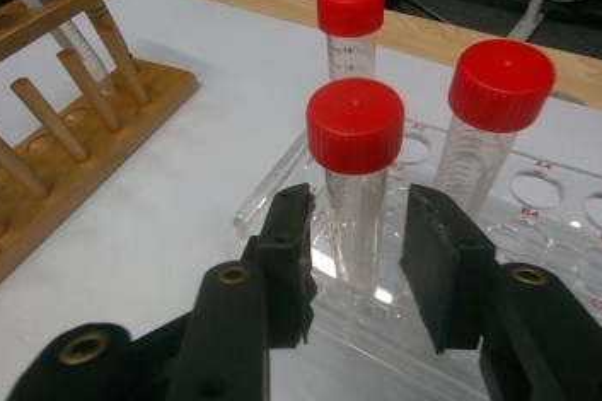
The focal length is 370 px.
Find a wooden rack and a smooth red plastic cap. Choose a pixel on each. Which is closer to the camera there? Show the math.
Wooden rack: pixel (23, 197), depth ≈ 22.0 cm
Smooth red plastic cap: pixel (350, 11), depth ≈ 10.9 cm
Comparison: 10.9 < 22.0
Answer: smooth red plastic cap
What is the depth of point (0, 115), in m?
0.298
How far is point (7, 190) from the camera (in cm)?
22.5
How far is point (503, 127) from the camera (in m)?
0.082
